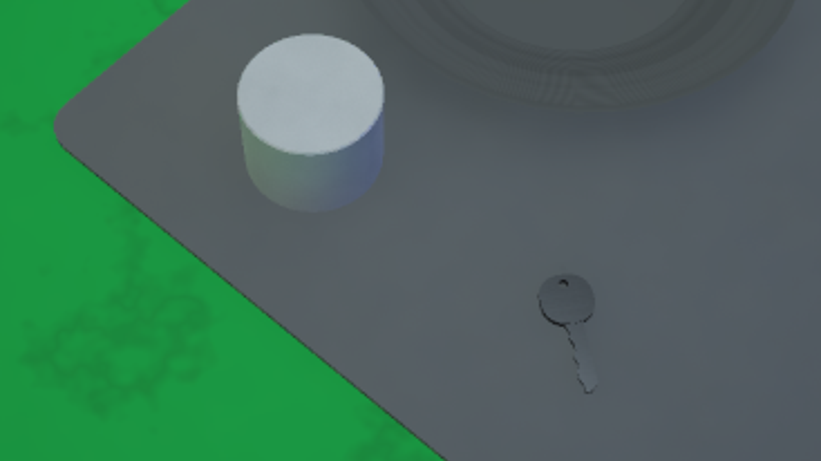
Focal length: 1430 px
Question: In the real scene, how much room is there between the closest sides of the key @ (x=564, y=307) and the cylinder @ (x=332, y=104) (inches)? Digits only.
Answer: 3.3

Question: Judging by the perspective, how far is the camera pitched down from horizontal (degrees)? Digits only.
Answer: 60

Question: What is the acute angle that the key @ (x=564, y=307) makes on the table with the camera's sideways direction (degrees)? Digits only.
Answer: 81

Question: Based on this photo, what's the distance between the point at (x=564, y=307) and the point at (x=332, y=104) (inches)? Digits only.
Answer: 4.9

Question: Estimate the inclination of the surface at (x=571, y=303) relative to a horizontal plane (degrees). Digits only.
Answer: 0

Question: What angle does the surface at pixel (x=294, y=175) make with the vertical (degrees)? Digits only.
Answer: 0

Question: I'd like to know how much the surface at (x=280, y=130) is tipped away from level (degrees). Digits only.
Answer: 0

